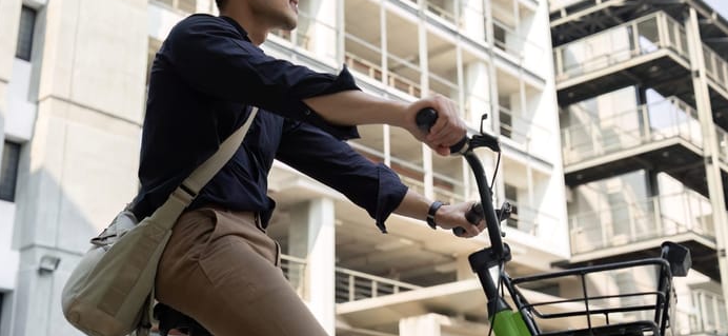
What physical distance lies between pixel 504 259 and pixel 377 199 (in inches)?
17.3

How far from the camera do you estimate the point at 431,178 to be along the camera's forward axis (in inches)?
900

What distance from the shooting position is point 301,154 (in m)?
2.31

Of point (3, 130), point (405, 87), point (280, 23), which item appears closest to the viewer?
point (280, 23)

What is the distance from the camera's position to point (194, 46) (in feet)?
5.90

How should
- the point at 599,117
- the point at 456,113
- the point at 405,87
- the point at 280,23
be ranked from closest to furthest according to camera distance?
1. the point at 456,113
2. the point at 280,23
3. the point at 405,87
4. the point at 599,117

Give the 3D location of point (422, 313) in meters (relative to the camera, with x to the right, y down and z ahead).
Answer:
(1.29, 3.22, 21.24)

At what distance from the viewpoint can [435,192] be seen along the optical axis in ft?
76.2

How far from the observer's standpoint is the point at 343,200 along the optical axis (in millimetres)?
20718

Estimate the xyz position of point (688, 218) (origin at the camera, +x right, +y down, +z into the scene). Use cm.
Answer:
(916, 143, 2707)

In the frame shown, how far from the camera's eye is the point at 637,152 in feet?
86.6

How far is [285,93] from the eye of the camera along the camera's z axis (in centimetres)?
168

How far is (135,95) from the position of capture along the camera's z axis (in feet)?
54.5

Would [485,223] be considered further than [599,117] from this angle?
No

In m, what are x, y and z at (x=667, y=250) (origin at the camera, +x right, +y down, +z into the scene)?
(0.59, 0.16, 1.86)

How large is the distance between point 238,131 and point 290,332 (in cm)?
42

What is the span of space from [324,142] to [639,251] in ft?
81.8

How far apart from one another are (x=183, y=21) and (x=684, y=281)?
1088 inches

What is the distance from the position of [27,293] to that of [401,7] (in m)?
12.3

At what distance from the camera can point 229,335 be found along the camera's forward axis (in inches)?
68.2

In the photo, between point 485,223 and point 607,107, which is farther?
point 607,107

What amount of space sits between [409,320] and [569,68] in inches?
473

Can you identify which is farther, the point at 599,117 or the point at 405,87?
the point at 599,117
